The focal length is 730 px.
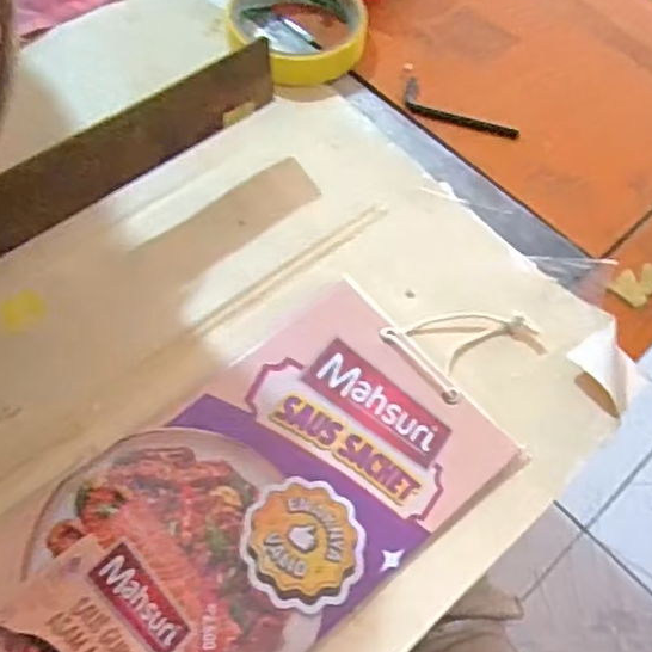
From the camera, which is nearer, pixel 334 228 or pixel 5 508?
pixel 5 508

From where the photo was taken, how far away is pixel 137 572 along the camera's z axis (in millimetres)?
310

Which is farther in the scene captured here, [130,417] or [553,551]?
[553,551]

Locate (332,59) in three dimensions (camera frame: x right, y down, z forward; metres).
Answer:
(0.004, -0.169, 0.459)

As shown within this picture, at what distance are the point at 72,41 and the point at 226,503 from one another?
30.6 cm

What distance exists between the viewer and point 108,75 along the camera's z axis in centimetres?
44.7

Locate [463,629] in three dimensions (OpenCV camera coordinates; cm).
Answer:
(9.1, 19.9, 48.4)

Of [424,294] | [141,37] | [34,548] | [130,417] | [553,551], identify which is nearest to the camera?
[34,548]

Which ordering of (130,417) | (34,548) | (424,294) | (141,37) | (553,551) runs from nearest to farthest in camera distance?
(34,548), (130,417), (424,294), (141,37), (553,551)

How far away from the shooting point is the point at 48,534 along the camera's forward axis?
315 millimetres

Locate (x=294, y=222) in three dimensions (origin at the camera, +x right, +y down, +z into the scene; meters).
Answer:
(-0.017, -0.057, 0.402)

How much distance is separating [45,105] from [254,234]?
0.487 feet

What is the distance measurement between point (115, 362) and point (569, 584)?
0.959m

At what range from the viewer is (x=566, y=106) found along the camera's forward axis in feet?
1.529

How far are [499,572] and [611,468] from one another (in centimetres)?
28.5

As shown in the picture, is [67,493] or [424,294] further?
[424,294]

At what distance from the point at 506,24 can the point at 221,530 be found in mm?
381

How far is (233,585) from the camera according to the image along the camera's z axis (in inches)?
12.18

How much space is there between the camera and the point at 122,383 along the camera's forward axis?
35.6 centimetres

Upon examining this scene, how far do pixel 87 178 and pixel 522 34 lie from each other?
0.309m

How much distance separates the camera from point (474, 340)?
14.76 inches

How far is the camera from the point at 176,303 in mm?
372

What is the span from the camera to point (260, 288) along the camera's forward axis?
14.99 inches
